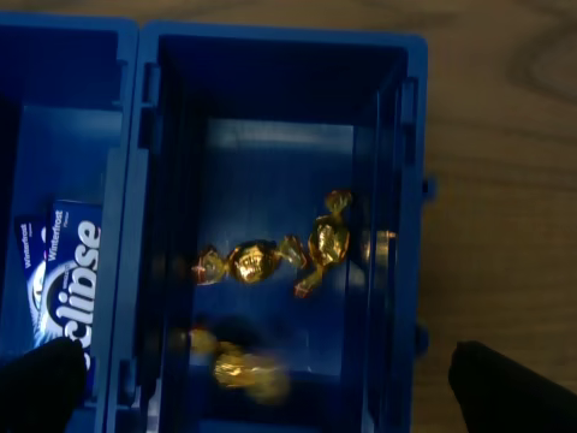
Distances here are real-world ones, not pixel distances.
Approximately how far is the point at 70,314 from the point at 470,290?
0.643 feet

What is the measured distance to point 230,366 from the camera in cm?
18.8

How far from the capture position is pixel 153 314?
0.478ft

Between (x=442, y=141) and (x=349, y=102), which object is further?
(x=442, y=141)

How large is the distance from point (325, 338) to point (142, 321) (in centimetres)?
10.4

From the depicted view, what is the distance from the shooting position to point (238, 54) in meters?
0.146

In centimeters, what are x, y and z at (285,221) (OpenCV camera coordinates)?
(-0.2, 0.3, 21.0)

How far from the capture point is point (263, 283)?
8.15 inches

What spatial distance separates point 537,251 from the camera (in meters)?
0.219

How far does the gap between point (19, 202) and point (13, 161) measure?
0.022 meters

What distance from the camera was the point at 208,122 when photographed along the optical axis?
8.26 inches

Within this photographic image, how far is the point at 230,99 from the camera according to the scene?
0.609 ft

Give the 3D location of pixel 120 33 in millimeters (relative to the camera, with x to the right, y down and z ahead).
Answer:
(-58, -63, 133)

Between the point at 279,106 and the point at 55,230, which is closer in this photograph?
the point at 55,230

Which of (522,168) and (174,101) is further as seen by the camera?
(522,168)

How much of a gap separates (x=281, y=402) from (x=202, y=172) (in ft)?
0.404

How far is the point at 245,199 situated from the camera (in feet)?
0.688

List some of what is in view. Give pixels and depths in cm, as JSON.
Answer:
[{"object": "gold candies", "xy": [263, 260], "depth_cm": 19.8}, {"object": "blue pack", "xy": [64, 283], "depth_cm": 15.6}]
